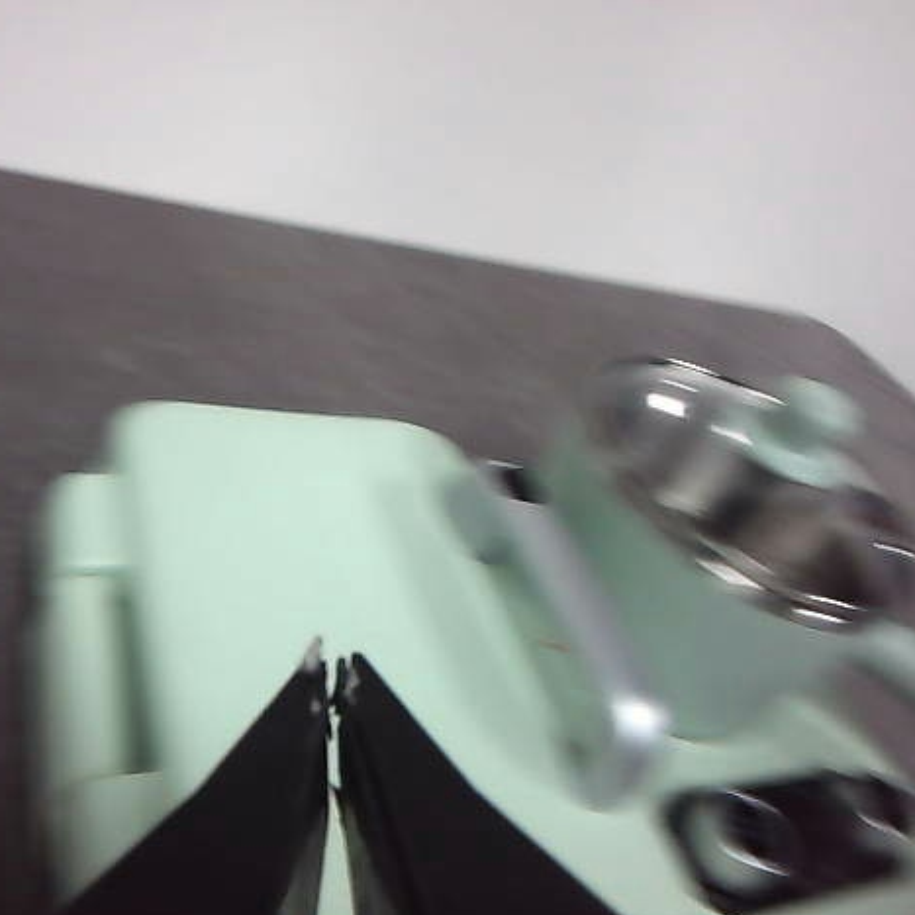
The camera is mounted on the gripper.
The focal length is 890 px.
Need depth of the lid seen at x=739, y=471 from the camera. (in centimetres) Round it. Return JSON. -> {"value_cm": 37}
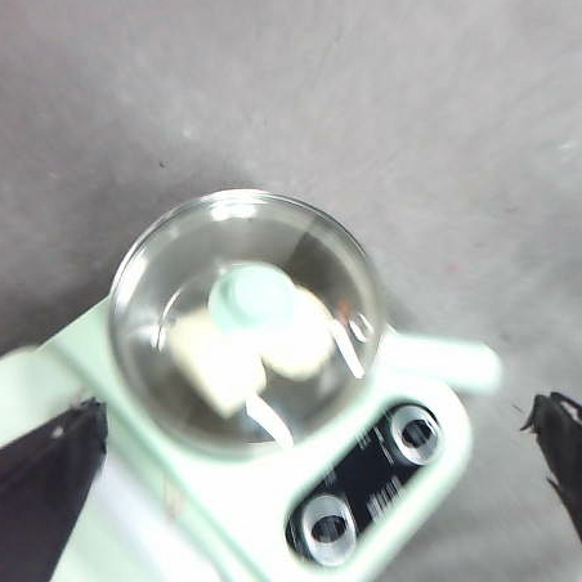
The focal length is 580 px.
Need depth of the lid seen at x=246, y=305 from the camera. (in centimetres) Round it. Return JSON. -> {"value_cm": 29}
